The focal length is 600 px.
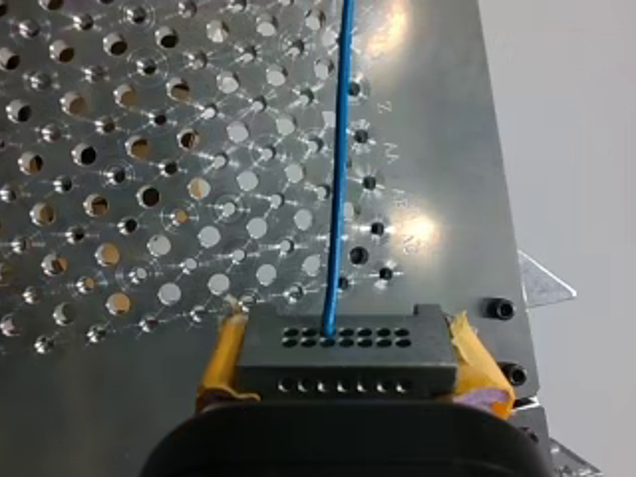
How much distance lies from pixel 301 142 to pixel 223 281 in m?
0.07

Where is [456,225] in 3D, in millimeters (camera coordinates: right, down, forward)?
(61, -6, 261)

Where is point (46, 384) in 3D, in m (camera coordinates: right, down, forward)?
(-0.107, 0.058, 0.238)

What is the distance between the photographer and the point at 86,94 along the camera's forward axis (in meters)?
0.24

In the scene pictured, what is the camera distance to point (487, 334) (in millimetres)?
265

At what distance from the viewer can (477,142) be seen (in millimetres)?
262

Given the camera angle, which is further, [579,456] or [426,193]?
[579,456]

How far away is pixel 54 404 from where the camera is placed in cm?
23.9

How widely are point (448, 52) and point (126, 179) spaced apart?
145 mm

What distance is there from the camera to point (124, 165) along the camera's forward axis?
0.788 feet

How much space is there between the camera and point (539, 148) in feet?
0.93

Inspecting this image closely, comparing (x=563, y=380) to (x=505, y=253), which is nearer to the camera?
(x=505, y=253)

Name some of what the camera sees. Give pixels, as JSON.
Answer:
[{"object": "black connector", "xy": [348, 348]}]

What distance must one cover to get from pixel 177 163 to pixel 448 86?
4.69 inches

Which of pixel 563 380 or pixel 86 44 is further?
pixel 563 380

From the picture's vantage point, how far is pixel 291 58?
249 millimetres

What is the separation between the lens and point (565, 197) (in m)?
0.29

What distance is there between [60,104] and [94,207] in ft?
0.14
